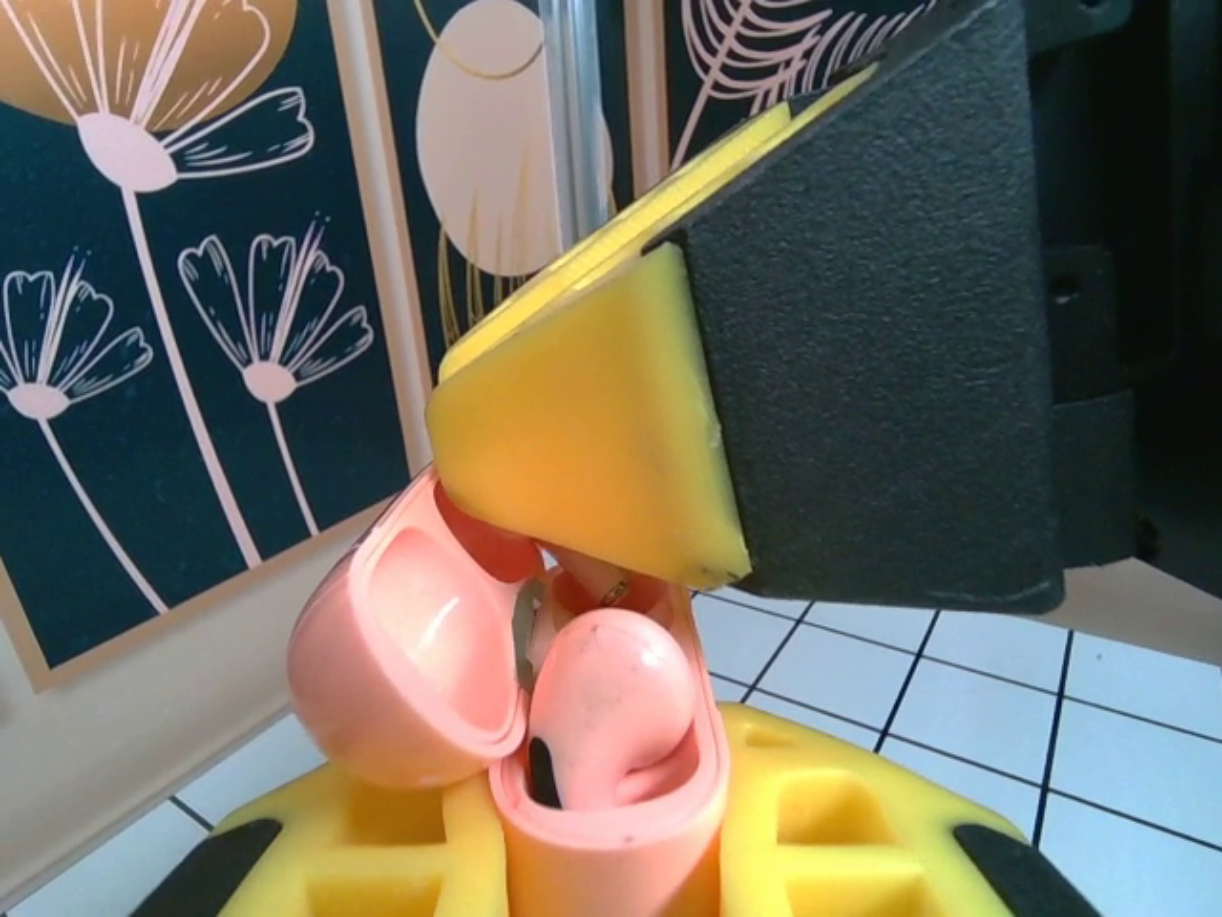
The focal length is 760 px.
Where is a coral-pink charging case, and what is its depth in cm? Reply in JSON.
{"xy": [405, 688], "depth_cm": 7.1}
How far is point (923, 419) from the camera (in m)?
0.070
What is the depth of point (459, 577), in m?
0.085
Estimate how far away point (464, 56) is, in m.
0.670
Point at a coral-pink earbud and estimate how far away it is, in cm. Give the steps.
Location: (613, 702)
Opposite edges: (607, 807), (617, 610)
Apparent span = sqrt((617 - 607)^2 + (807 - 610)^2) = 197 px
Real span: about 1.9 cm
Distance = focal length * real span / apparent span = 760 * 1.9 / 197 = 7.3 cm
